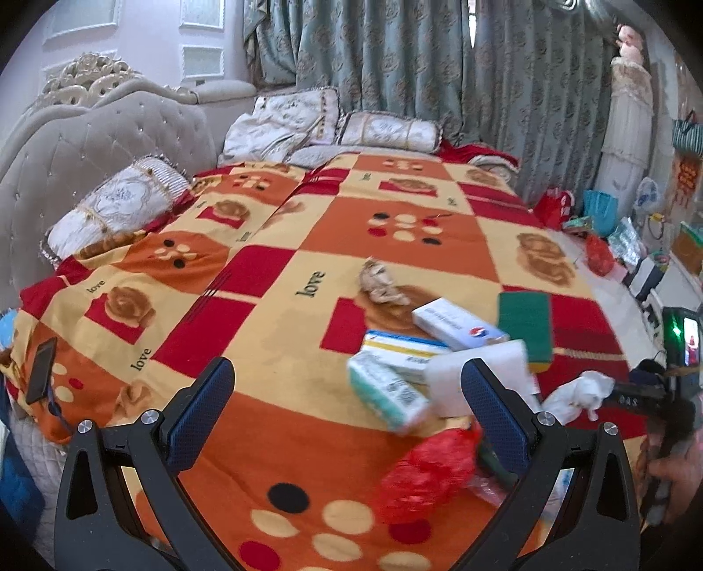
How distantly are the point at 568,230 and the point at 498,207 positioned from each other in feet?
5.781

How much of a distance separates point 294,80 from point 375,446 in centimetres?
230.7

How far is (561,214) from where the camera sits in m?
1.640

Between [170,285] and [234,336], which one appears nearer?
[234,336]

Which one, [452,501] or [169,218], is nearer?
[452,501]

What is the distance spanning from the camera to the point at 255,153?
1.293m

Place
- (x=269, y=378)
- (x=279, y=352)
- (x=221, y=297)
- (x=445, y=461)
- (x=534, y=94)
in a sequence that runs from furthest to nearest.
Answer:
1. (x=534, y=94)
2. (x=221, y=297)
3. (x=279, y=352)
4. (x=269, y=378)
5. (x=445, y=461)

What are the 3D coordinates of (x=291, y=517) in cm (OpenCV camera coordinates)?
(-4.4, 18.1, 15.2)

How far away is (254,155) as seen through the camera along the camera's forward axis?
127.6 cm

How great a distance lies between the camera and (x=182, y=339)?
29.1 cm

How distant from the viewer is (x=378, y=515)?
131 mm

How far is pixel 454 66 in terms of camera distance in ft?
4.285

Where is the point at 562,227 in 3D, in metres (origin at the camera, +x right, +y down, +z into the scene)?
(1.791, -0.498, 1.699)

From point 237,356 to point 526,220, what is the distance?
710 millimetres

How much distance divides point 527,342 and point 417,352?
0.390 ft

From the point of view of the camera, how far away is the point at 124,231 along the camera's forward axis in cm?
61.0

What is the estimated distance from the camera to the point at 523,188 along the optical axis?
1.825m
